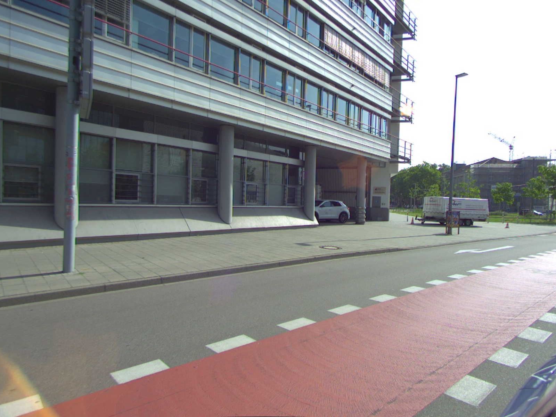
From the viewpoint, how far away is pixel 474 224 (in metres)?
26.8

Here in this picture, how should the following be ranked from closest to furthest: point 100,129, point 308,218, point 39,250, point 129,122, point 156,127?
point 39,250, point 100,129, point 129,122, point 156,127, point 308,218

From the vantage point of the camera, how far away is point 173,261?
7.74 meters

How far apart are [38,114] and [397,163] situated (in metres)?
25.6

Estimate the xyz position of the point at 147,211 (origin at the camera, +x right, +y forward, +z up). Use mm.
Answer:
(-4562, 11872, -115)

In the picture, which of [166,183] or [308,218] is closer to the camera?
[166,183]

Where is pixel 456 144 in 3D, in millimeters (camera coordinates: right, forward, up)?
(9955, 19605, 3462)

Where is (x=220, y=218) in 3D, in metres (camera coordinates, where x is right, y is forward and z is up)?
(-2.34, 13.99, -0.38)

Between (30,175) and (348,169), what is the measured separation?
78.3 feet

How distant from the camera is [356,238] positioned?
14107mm

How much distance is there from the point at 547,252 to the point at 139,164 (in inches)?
572

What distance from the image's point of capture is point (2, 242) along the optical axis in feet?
27.4

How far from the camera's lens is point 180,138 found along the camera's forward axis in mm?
12923

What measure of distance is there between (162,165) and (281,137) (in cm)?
628

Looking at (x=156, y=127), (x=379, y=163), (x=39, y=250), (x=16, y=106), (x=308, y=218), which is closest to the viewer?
(x=39, y=250)

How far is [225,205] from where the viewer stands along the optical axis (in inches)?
551

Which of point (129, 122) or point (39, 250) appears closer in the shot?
point (39, 250)

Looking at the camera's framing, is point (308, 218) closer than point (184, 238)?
No

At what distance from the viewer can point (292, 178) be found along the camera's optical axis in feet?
66.8

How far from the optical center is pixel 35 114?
940 cm

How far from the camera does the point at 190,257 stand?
27.2 ft

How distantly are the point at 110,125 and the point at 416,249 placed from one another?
1118 cm

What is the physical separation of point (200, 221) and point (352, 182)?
18.9 meters
